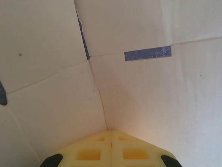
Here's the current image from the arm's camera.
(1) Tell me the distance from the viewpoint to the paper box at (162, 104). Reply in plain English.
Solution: The distance from the camera to the paper box at (162, 104) is 0.095 meters.
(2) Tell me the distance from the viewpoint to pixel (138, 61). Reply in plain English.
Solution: The distance from the camera to pixel (138, 61) is 0.083 meters.
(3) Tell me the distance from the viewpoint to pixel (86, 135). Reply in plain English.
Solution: The distance from the camera to pixel (86, 135) is 0.083 meters.
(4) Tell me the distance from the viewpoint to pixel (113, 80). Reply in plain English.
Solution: The distance from the camera to pixel (113, 80) is 0.084 meters.
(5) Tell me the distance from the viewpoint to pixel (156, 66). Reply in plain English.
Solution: The distance from the camera to pixel (156, 66) is 0.086 meters.
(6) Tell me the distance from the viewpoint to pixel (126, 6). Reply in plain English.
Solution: The distance from the camera to pixel (126, 6) is 0.072 meters.
